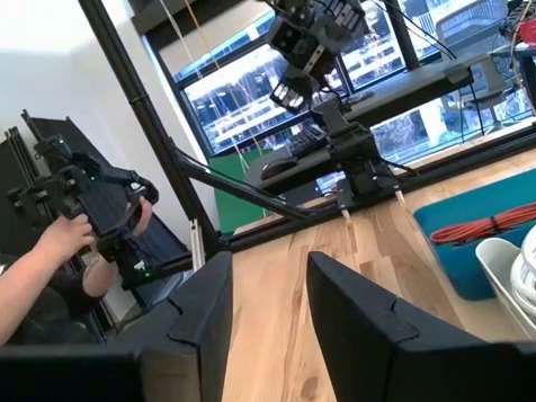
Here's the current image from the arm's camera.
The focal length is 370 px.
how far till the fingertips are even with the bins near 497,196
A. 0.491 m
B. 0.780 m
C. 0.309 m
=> C. 0.309 m
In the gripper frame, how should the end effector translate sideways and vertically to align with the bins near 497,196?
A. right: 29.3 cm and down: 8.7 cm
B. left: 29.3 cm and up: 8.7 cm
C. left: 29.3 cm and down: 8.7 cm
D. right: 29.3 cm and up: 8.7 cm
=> A. right: 29.3 cm and down: 8.7 cm
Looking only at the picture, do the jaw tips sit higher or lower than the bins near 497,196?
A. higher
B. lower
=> B. lower
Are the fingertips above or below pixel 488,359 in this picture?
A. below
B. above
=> B. above
